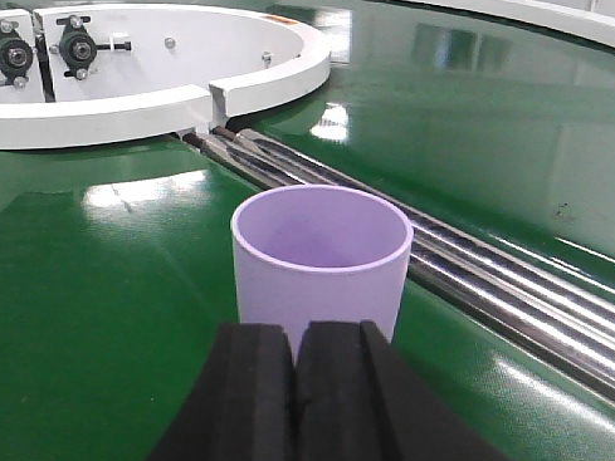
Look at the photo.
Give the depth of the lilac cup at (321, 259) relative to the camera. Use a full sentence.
In this image, the depth of the lilac cup at (321, 259) is roughly 31.2 cm.

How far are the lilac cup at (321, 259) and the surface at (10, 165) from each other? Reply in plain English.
Straight-line distance, the lilac cup at (321, 259) to the surface at (10, 165): 36.8 cm.

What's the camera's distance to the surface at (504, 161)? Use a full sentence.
By my estimate, the surface at (504, 161) is 59.9 cm from the camera.

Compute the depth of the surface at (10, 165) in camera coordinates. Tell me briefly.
The surface at (10, 165) sits 54.9 cm from the camera.

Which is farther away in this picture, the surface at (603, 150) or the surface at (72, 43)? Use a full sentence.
Of the surface at (603, 150) and the surface at (72, 43), the camera is farther from the surface at (72, 43).

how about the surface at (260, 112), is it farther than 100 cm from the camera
no

